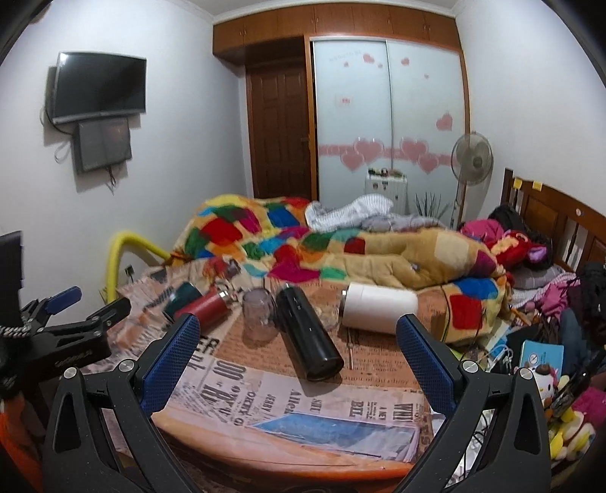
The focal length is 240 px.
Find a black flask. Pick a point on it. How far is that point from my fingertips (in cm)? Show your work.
Where the fingertips would meet: pixel (297, 315), depth ≈ 12.9 cm
Black flask: pixel (320, 360), depth ≈ 30.6 cm
Ahead = object depth - fingertip depth = 30.6 - 12.9 = 17.7 cm
Right of the fingertips ≈ 3.5 cm
Down from the fingertips ≈ 11.9 cm
Total distance = √(ahead² + right² + down²) = √(17.7² + 3.5² + 11.9²) = 21.6 cm
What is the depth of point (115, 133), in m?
0.953
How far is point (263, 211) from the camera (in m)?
1.150
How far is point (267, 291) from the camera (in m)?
0.421
